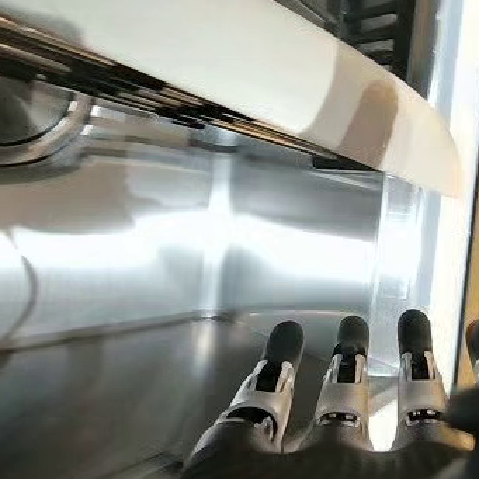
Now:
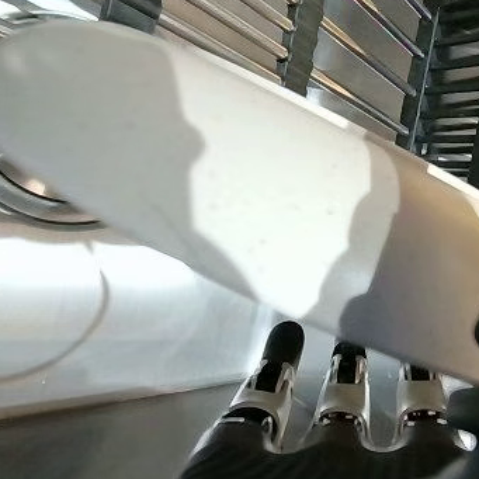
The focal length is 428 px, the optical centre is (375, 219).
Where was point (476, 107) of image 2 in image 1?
[391, 30]
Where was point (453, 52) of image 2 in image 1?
out of view
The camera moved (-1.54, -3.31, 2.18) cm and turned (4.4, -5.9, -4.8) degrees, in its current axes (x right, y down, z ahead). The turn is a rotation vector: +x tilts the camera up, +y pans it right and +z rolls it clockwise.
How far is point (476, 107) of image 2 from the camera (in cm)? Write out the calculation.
In image 1: (391, 30)
Lens distortion: small
With the camera's turn undone = (391, 30) rotated by (-4.4, 5.9, 4.8) degrees = (448, 70)
Disparity in y = 70 - 107 = -37 px
Pixels from centre = 70 - 219 = -149 px
Depth = (focal length * move down - pixels from centre * move ahead) / disparity = (428 * (-3.31) - (-149) * 2.18) / (-37) = (-1416.68 - (-324.82)) / (-37) = -1091.86 / (-37) = 29.5 cm
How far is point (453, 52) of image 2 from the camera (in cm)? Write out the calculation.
In image 1: out of view, so can't triangulate
Depth: about 31.4 cm
